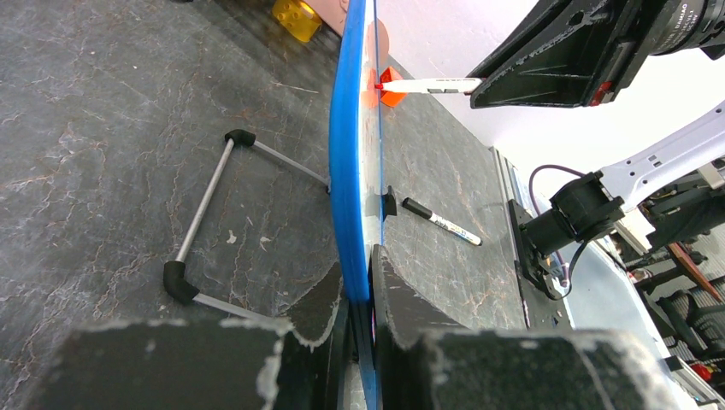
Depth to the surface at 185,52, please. 12.8 inches.
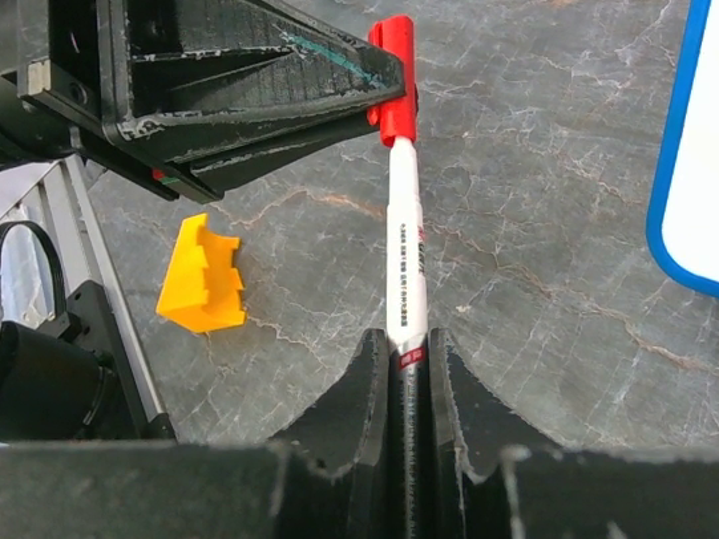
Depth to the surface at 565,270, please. 9.5 inches.
